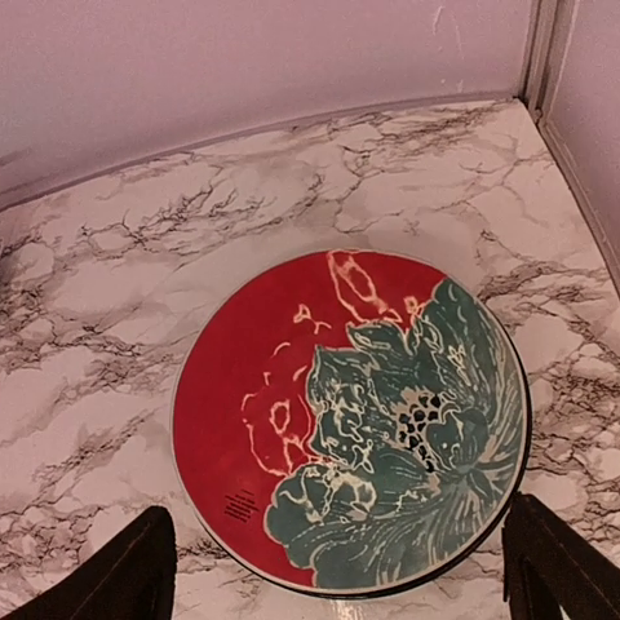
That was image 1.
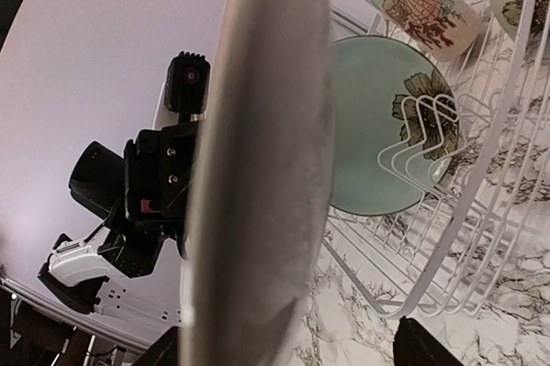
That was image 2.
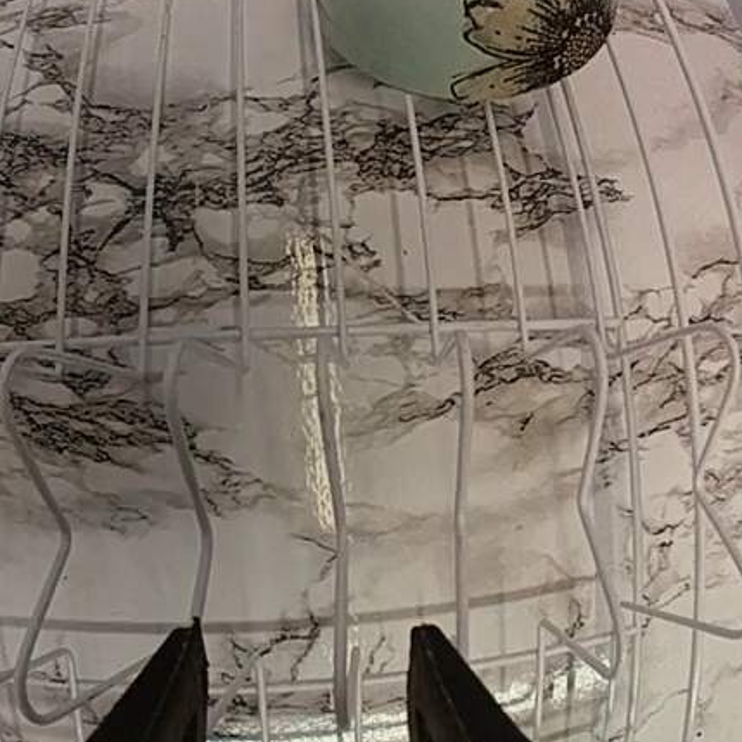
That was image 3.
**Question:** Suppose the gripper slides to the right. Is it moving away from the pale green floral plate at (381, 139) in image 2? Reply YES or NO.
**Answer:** NO

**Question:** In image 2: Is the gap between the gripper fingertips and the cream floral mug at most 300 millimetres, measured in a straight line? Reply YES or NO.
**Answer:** NO

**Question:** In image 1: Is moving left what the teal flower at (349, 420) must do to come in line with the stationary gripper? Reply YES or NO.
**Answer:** YES

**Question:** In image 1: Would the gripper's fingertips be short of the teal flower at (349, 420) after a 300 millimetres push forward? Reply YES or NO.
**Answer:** NO

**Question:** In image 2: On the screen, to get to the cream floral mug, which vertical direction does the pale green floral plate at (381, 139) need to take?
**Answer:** up

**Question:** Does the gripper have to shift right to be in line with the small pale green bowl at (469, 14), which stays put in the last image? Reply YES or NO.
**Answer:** YES

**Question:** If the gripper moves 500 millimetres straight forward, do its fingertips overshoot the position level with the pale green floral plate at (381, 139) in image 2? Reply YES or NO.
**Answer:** YES

